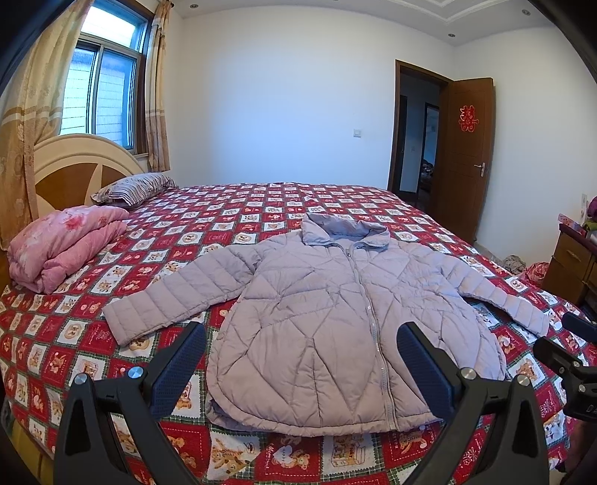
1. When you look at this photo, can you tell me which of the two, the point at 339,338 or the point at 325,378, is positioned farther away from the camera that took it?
point at 339,338
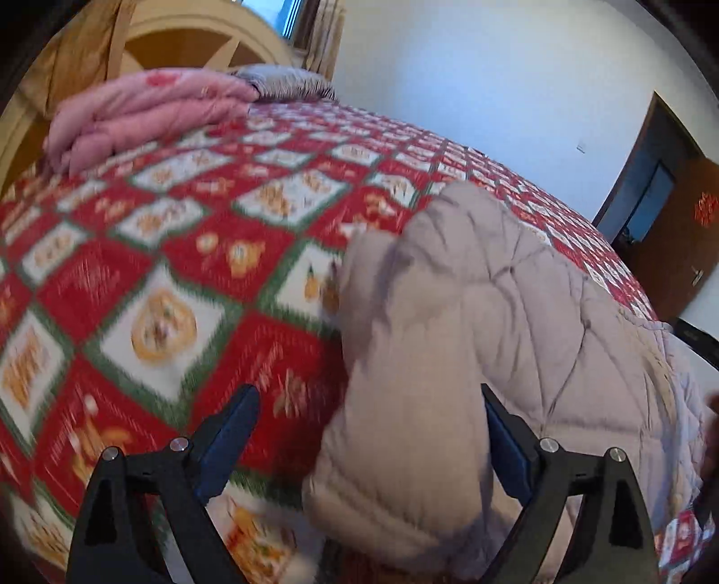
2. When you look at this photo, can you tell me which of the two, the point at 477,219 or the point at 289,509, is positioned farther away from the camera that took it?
point at 477,219
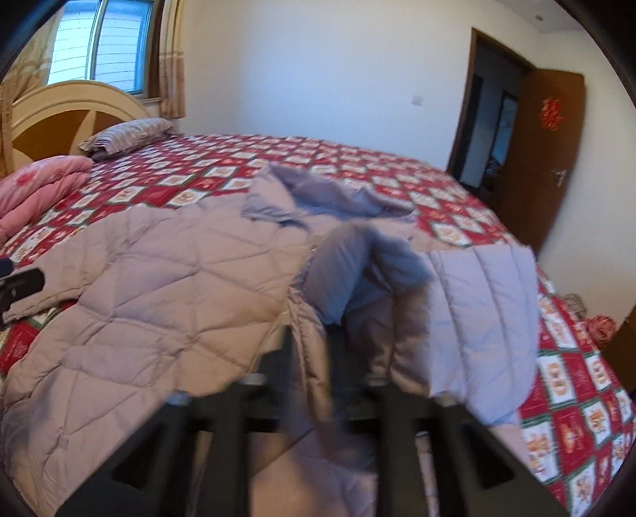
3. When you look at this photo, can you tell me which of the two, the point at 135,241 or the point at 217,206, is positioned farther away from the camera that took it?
point at 217,206
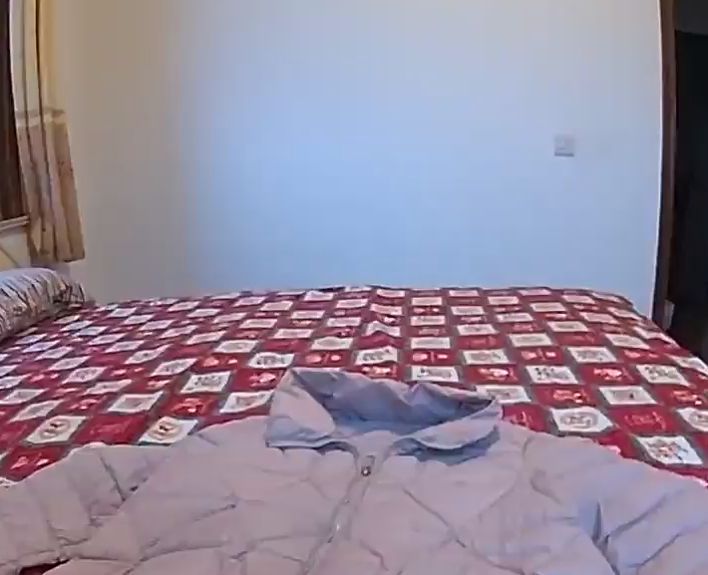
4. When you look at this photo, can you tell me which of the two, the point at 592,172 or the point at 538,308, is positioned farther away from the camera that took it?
point at 592,172
